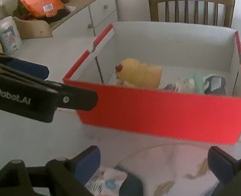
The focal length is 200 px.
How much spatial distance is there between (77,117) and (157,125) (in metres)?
0.17

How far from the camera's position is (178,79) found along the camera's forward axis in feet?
1.42

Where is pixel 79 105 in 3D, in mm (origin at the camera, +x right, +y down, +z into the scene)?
(-35, 6, 170)

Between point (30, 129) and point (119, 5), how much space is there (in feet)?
3.42

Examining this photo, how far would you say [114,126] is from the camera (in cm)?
35.8

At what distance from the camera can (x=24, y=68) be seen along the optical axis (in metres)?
0.21

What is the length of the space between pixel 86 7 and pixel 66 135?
2.421ft

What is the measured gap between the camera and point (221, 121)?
0.26 m

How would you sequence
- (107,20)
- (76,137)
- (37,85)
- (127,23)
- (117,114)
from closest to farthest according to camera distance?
(37,85) < (117,114) < (76,137) < (127,23) < (107,20)

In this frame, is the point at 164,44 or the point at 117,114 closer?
the point at 117,114

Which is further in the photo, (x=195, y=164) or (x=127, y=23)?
(x=127, y=23)

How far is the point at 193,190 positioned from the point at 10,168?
252 millimetres

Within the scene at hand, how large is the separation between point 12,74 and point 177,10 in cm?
107.0

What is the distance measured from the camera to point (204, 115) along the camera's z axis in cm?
26.3

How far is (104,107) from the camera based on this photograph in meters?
0.32

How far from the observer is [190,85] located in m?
0.34

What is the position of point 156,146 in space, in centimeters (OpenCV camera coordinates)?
(5.8, 7.9, 32.3)

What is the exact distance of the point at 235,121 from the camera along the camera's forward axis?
0.25 m

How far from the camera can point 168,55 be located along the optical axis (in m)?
0.45

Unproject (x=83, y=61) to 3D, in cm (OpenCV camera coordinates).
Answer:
(-6.7, -6.5, 35.7)

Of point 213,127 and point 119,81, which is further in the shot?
point 119,81

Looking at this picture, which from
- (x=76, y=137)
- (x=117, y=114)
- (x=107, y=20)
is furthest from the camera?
(x=107, y=20)
